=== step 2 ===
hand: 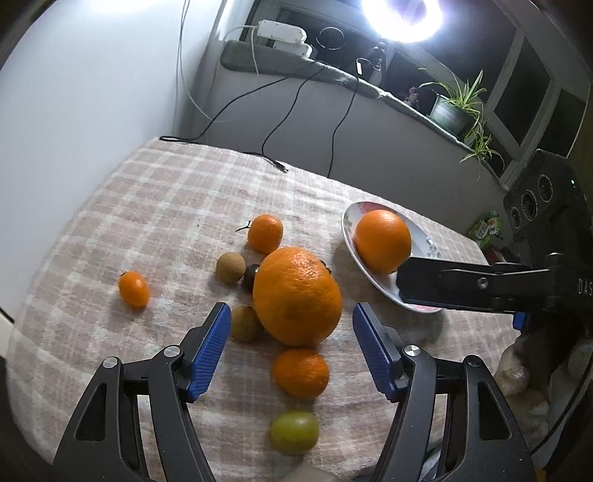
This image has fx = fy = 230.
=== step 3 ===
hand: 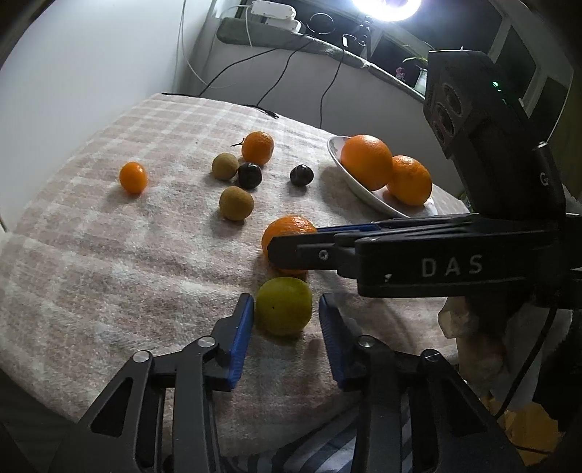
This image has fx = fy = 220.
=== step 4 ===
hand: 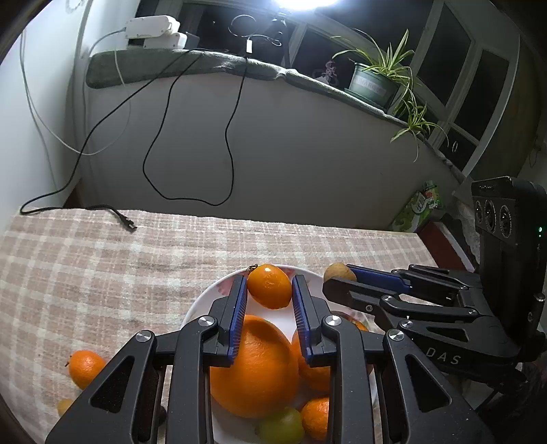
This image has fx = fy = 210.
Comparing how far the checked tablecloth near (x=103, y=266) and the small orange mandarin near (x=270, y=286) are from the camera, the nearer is the small orange mandarin.
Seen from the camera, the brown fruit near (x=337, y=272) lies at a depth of 15.0 centimetres.
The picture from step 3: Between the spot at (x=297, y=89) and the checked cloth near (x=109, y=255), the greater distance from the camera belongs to the spot at (x=297, y=89).
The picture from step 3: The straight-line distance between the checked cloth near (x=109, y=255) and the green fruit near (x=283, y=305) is 11.5 centimetres.
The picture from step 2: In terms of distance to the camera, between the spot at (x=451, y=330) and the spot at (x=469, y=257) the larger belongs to the spot at (x=469, y=257).
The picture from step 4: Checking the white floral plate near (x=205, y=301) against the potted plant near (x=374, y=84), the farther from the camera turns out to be the potted plant.
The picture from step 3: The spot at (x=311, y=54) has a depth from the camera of 44.9 centimetres.
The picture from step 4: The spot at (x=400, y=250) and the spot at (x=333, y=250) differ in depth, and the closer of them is the spot at (x=333, y=250).
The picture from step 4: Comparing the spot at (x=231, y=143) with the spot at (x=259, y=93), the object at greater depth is the spot at (x=231, y=143).
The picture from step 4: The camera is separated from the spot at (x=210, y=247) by 23.2 centimetres.
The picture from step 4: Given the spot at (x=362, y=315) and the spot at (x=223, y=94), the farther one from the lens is the spot at (x=223, y=94).
